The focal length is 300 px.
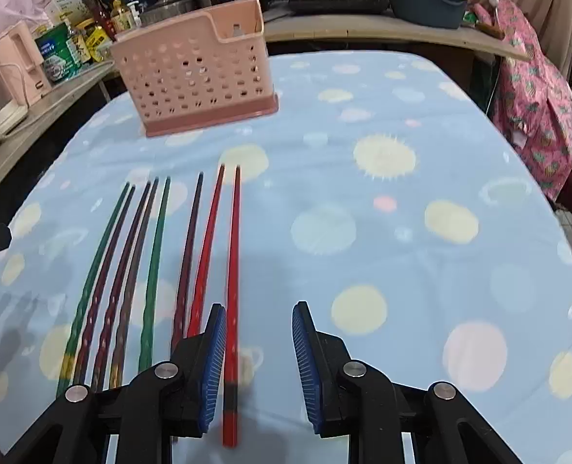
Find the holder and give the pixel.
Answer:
(199, 74)

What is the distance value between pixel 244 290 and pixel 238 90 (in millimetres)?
248

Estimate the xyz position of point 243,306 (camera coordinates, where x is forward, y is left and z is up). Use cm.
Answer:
(19.4, 2.8, -5.0)

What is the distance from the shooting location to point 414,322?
0.170 metres

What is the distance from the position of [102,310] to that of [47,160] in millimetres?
583

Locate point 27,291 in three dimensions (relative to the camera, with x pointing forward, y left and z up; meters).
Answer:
(0.222, 0.265, -0.061)

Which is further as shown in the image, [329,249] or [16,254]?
[16,254]

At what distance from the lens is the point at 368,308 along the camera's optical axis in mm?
181

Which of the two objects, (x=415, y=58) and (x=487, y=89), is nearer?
(x=415, y=58)

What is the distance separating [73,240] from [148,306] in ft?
0.473

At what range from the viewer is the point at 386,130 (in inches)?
11.87

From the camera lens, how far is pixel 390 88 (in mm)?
373

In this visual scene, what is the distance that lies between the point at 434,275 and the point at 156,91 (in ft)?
1.165

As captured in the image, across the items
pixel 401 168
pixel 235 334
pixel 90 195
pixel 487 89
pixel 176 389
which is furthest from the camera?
pixel 487 89

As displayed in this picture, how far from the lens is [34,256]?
25.4cm

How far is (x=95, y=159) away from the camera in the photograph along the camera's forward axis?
1.188 feet

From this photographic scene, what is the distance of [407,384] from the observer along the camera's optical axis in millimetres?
147

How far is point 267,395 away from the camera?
154mm
